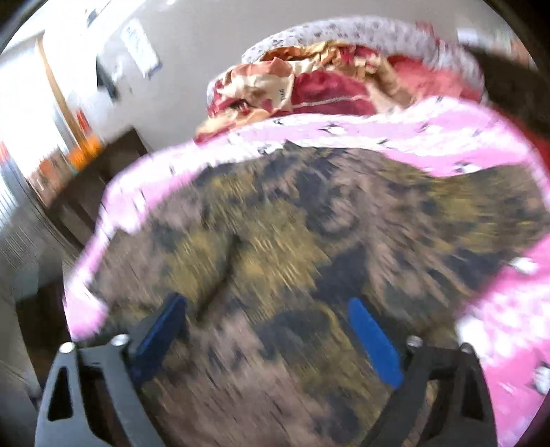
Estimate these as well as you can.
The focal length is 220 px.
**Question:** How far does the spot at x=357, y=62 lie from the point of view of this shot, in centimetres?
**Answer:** 53.6 centimetres.

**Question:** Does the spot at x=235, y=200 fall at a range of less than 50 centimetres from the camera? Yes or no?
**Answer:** Yes.

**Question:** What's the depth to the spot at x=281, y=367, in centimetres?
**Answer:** 14.3 centimetres.

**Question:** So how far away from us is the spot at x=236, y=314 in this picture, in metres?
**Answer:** 0.188 metres.

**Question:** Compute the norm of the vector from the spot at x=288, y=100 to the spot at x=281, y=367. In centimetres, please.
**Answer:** 69.3 centimetres.

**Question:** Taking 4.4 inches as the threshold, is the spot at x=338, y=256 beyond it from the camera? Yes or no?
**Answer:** Yes.

